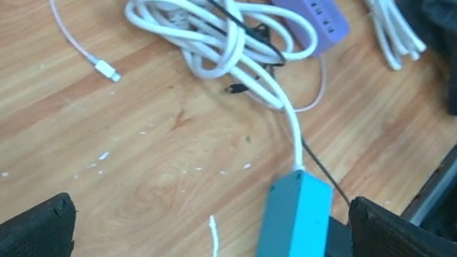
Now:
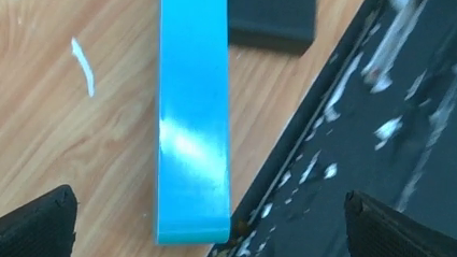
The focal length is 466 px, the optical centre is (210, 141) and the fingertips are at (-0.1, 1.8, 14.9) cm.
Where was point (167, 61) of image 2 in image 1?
out of view
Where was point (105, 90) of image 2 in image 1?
out of view
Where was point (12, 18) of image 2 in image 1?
[179, 188]
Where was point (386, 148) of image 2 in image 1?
out of view
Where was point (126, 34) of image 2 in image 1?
[242, 223]
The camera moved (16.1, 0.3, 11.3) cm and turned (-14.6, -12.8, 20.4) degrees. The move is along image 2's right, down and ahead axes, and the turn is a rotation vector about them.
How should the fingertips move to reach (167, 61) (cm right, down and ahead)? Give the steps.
In image 1: out of view, so can't triangulate
Depth ≈ 20.5 cm
Right of the camera = (x - centre x) · depth / focal length = (167 - 210) · 20.5 / 466 = -1.9 cm
Down from the camera = (y - centre y) · depth / focal length = (61 - 141) · 20.5 / 466 = -3.5 cm
From the fingertips = (right, down, depth) - fingertips = (-1.9, -3.5, 20.5) - (-0.1, 1.8, 14.9) = (-1.8, -5.3, 5.6) cm
Would closing now pinch that exact spot? no
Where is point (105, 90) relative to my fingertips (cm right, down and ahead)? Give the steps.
In image 1: out of view, so can't triangulate
Depth ≈ 24.9 cm
Right of the camera = (x - centre x) · depth / focal length = (105 - 210) · 24.9 / 466 = -5.6 cm
Down from the camera = (y - centre y) · depth / focal length = (90 - 141) · 24.9 / 466 = -2.7 cm
From the fingertips = (right, down, depth) - fingertips = (-5.6, -2.7, 24.9) - (-0.1, 1.8, 14.9) = (-5.5, -4.5, 10.0) cm
Would closing now pinch that exact spot? no
